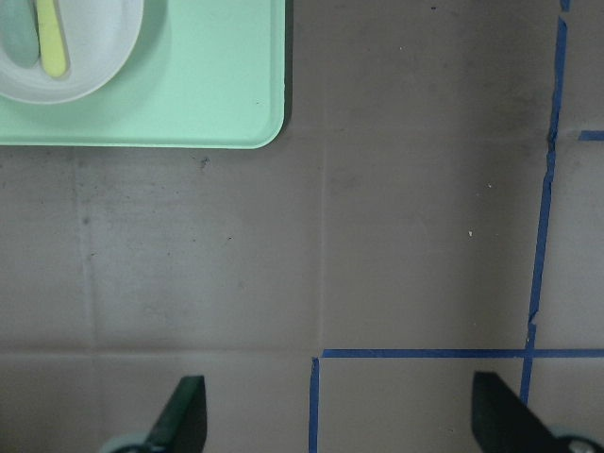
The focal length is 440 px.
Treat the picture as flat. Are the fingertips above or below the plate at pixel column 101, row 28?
Below.
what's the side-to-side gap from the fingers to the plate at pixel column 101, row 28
Left: 207 mm.
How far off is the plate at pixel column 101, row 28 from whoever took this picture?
419 mm.
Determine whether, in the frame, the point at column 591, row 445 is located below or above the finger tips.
Below.
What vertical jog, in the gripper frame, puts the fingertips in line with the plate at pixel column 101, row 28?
Up: 217 mm.
